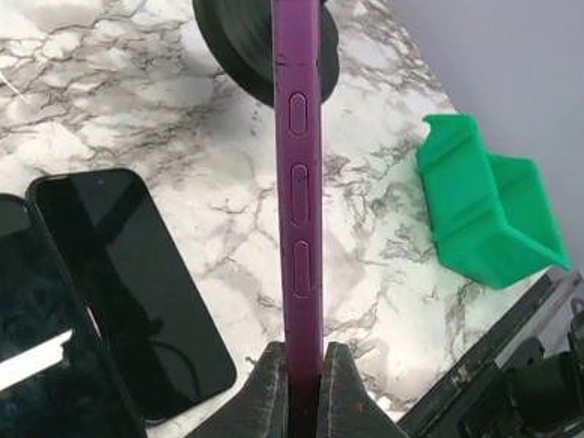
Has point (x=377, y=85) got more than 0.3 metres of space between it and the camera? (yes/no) yes
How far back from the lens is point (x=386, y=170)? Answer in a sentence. The camera sees point (x=386, y=170) at a depth of 0.587 metres.
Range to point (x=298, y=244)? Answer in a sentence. Point (x=298, y=244) appears at a camera distance of 0.107 metres.
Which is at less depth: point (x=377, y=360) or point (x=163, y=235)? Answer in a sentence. In this photo, of point (x=377, y=360) and point (x=163, y=235), the one closer to the camera is point (x=163, y=235).
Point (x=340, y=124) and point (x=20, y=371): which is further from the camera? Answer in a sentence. Given point (x=340, y=124) and point (x=20, y=371), the farther one from the lens is point (x=340, y=124).
